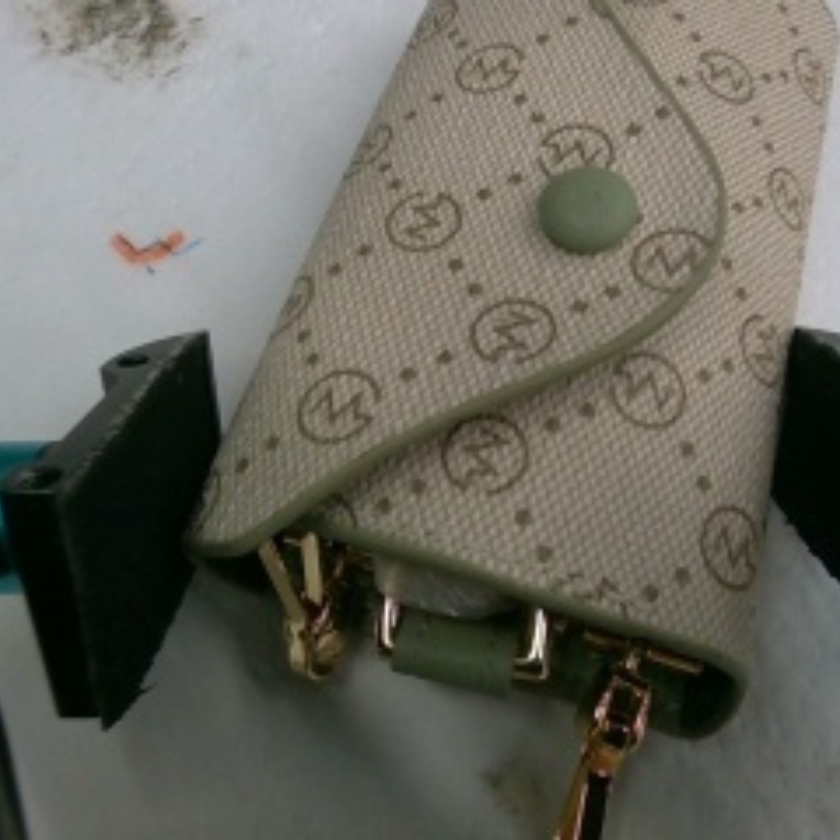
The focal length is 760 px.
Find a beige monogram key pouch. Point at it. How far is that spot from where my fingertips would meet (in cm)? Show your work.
Where the fingertips would meet: pixel (496, 463), depth ≈ 11.2 cm
Beige monogram key pouch: pixel (505, 421), depth ≈ 7.4 cm
Ahead = object depth − fingertip depth = 7.4 − 11.2 = -3.8 cm
Right of the fingertips ≈ -0.2 cm
Down from the fingertips ≈ -0.6 cm
Total distance = √(ahead² + right² + down²) = √((-3.8)² + (-0.2)² + (-0.6)²) = 3.9 cm
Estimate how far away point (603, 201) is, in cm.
7.8
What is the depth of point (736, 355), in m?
0.080
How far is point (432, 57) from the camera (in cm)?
8.9
